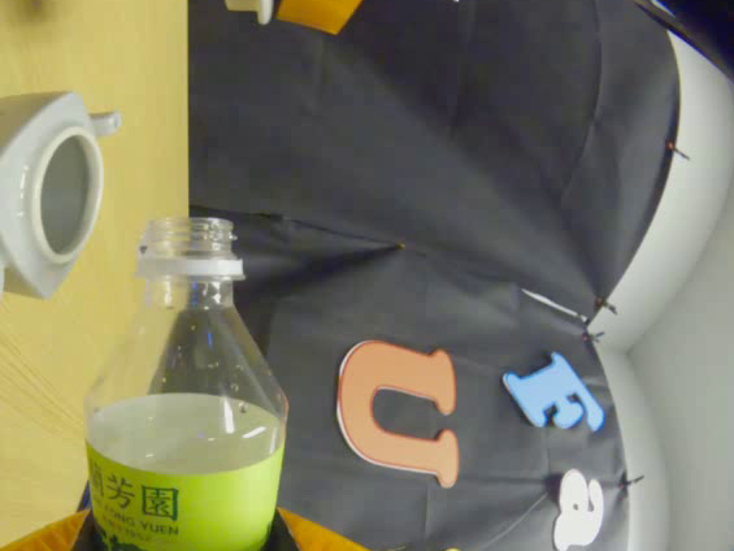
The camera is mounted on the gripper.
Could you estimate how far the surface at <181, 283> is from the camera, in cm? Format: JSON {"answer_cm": 10.0}
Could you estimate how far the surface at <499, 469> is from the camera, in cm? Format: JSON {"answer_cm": 85.6}
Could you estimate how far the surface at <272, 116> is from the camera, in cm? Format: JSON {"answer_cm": 85.2}
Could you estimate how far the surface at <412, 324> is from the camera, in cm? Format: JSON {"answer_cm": 102.0}
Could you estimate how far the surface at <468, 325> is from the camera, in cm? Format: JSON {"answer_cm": 113.7}
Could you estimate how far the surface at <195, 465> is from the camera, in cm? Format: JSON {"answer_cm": 8.2}
